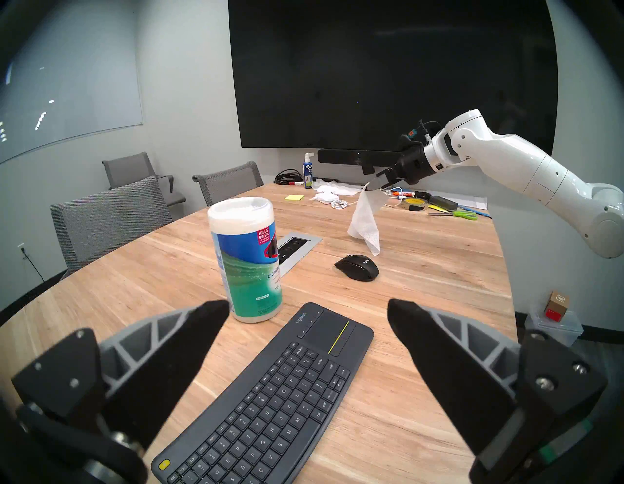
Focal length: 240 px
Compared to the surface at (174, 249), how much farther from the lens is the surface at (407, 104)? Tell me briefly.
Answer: About 29.2 cm further away.
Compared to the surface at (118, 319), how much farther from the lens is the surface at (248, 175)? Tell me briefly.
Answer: About 95.2 cm further away.
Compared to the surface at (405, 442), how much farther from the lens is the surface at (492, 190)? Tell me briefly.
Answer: About 82.4 cm further away.
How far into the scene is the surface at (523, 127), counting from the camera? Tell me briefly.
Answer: The camera is 80.4 cm from the surface at (523, 127).
